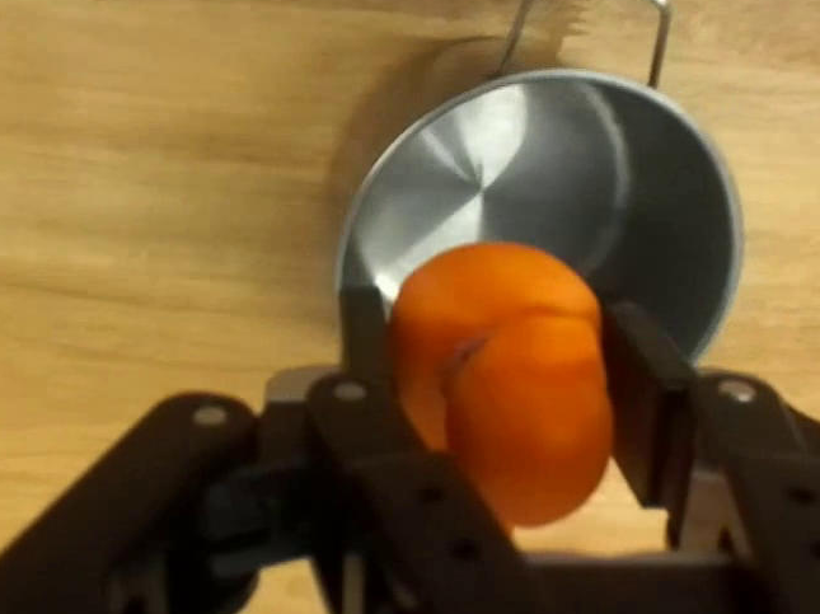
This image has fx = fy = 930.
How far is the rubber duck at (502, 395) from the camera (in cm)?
15.6
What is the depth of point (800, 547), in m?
0.088
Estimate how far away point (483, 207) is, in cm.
27.1
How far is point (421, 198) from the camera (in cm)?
26.7
